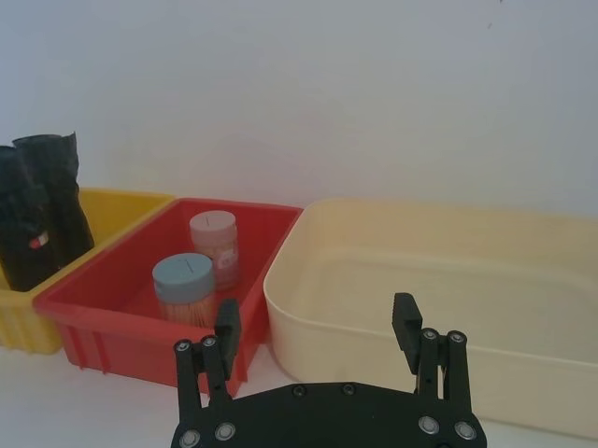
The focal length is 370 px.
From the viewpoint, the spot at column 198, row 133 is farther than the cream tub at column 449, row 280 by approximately 9.5 cm.
